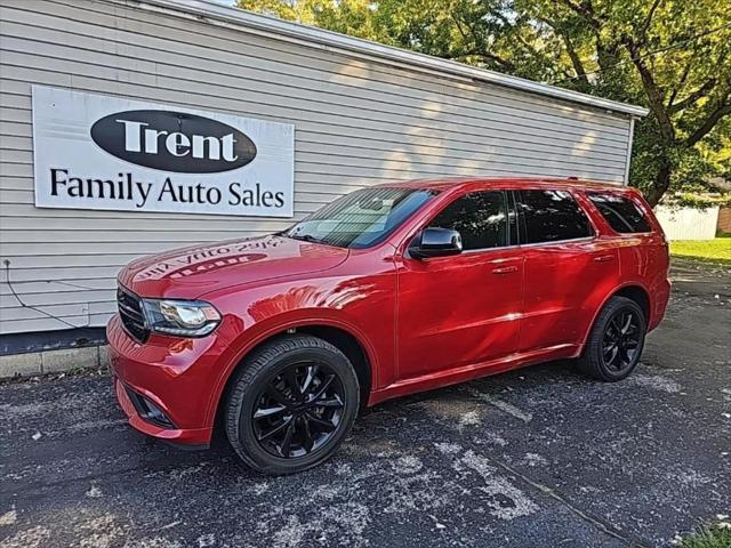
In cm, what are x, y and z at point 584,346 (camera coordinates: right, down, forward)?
(187, 62, 444)

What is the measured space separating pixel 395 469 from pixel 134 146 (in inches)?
152

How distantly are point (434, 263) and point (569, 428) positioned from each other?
5.09 ft

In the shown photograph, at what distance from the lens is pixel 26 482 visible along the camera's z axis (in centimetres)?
287

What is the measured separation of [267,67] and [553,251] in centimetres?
358

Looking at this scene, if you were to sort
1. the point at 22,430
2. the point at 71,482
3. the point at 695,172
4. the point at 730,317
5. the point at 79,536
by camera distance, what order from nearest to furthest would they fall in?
the point at 79,536 < the point at 71,482 < the point at 22,430 < the point at 730,317 < the point at 695,172

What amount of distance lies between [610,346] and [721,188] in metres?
14.8

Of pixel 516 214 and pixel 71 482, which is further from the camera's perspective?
pixel 516 214

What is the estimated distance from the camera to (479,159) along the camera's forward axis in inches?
292

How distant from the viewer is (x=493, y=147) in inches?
296

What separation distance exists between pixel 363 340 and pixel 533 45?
14545mm

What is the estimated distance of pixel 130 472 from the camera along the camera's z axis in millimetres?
3000

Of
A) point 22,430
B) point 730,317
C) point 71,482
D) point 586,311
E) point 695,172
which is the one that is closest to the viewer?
point 71,482

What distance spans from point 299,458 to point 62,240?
327 centimetres

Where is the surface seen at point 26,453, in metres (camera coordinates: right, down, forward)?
(-2.08, 1.10, 3.19)

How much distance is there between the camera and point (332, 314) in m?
3.00

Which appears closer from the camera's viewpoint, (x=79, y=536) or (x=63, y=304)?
(x=79, y=536)

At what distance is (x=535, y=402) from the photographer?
4.14 m

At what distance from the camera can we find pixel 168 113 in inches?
201

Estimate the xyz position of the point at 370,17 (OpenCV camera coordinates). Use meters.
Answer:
(0.16, -8.13, 16.48)

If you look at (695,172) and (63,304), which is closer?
(63,304)

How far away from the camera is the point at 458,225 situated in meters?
3.64

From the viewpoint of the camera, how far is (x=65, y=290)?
4.81m
